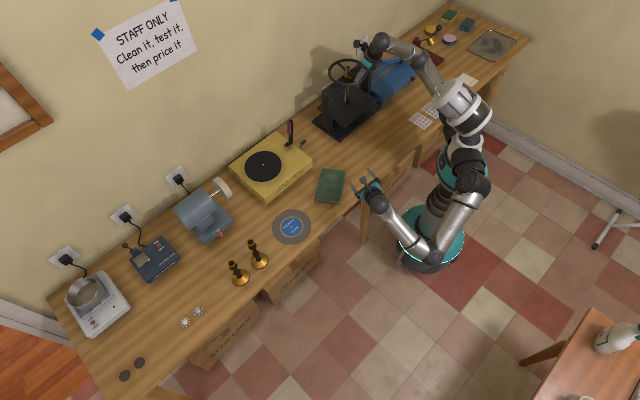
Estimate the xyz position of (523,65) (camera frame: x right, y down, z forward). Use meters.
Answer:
(1.281, -0.846, 2.361)

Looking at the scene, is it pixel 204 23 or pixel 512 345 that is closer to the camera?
pixel 204 23

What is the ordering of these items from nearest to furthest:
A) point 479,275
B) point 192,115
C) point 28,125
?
point 28,125, point 192,115, point 479,275

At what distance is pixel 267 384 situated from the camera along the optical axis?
2.030 meters

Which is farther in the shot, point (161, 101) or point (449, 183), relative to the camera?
point (449, 183)

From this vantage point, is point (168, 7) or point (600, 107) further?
point (600, 107)

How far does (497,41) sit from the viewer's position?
2212 mm

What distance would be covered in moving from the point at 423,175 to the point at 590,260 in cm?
114.1

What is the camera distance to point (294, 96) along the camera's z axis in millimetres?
1902

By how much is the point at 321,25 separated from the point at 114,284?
1.432m

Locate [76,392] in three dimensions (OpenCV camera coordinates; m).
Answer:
(-1.334, 1.054, 2.056)

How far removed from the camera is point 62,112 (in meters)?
1.139

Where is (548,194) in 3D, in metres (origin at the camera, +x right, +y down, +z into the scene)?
(1.565, -0.038, 2.570)

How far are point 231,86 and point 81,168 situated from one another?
64.0cm

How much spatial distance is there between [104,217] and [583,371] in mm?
1878

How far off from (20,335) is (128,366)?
141.6 cm

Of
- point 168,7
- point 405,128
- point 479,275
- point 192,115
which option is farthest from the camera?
point 479,275

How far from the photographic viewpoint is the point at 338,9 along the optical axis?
1752 mm

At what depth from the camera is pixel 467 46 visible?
220.6 centimetres

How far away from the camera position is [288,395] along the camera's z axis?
78.64 inches

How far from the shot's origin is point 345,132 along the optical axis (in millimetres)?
1866

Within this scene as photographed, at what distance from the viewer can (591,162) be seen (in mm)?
2441

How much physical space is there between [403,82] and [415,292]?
1217 millimetres
